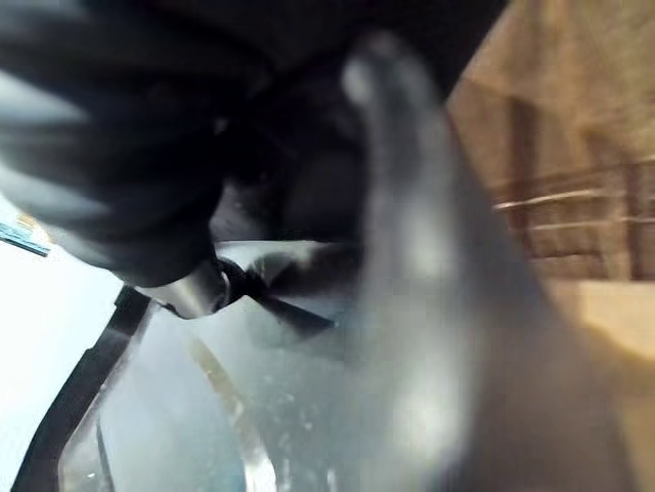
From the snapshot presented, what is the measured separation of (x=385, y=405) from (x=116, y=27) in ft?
0.285

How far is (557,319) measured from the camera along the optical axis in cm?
7.7

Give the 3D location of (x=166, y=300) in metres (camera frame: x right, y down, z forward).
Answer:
(-0.040, 0.011, 0.090)

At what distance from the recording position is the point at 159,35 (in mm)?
41

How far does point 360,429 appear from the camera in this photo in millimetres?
90

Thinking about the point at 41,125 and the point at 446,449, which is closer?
the point at 41,125

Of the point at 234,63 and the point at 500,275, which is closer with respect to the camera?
the point at 234,63

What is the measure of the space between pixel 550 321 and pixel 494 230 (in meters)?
0.025

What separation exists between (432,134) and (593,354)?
0.243ft

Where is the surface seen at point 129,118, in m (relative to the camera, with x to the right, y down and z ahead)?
(-0.025, -0.020, 0.045)

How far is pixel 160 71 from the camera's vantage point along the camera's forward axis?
45 millimetres

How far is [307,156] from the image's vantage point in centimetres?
7.7

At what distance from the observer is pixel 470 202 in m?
0.079

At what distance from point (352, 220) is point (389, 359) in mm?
38

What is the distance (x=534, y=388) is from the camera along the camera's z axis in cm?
6.9

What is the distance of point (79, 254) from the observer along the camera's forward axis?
0.209 ft

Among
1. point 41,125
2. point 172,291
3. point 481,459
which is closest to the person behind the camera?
point 41,125

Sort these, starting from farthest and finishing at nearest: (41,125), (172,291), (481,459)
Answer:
(172,291) → (481,459) → (41,125)

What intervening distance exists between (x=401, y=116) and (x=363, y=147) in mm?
10

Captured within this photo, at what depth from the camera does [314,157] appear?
0.078 meters

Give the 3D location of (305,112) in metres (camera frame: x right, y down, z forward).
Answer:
(-0.001, -0.032, 0.069)

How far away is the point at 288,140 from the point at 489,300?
0.059 metres

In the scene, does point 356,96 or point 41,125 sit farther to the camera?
point 356,96
